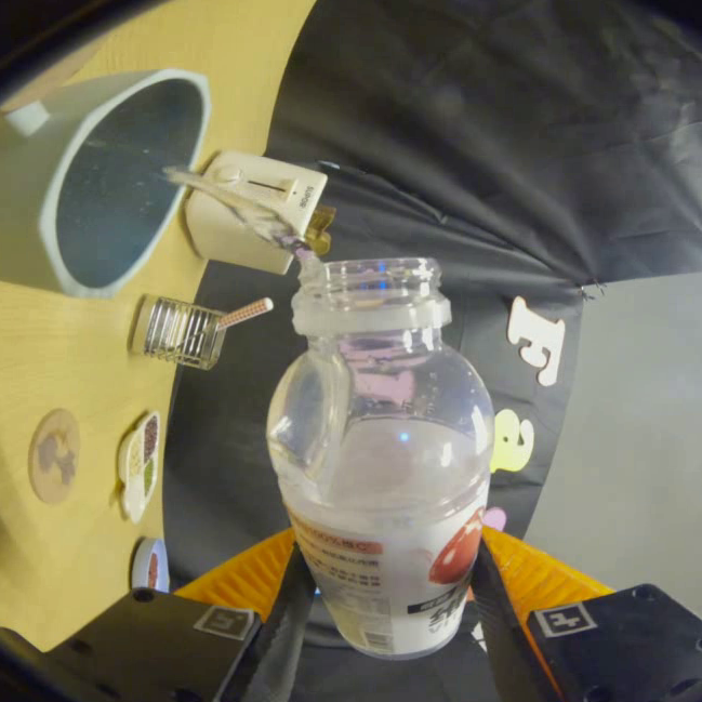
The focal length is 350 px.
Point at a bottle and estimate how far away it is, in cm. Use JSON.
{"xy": [382, 459], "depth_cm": 8.0}
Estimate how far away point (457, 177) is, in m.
0.785
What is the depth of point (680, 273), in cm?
100.2
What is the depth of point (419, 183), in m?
0.827
